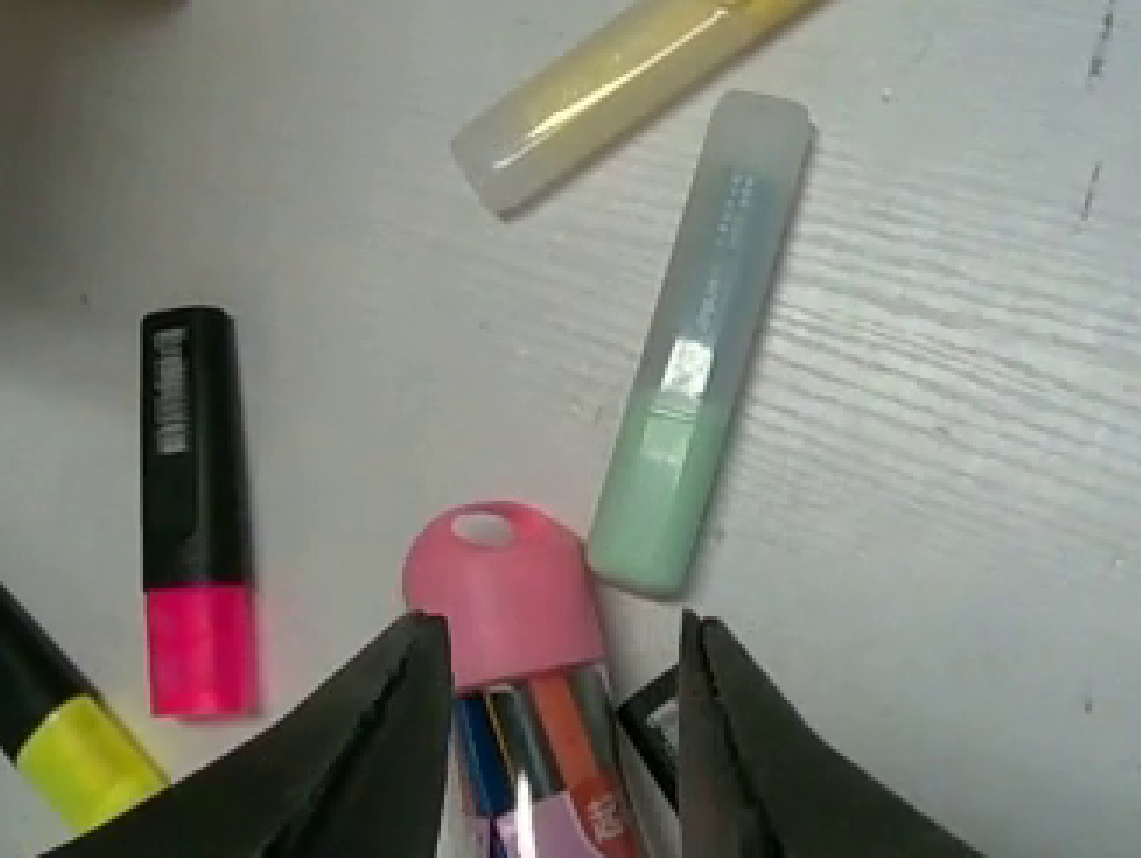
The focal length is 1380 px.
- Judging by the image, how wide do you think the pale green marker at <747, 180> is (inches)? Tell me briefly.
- 0.9 inches
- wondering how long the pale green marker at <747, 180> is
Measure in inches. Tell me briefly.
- Around 4.6 inches long.
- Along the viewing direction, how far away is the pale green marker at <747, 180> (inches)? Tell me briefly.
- Depth: 12.3 inches.
